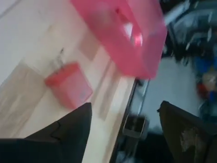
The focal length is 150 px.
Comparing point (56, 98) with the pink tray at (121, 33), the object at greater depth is the pink tray at (121, 33).
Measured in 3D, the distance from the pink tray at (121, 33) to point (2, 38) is 167 mm.
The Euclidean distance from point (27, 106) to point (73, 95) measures 58 mm.
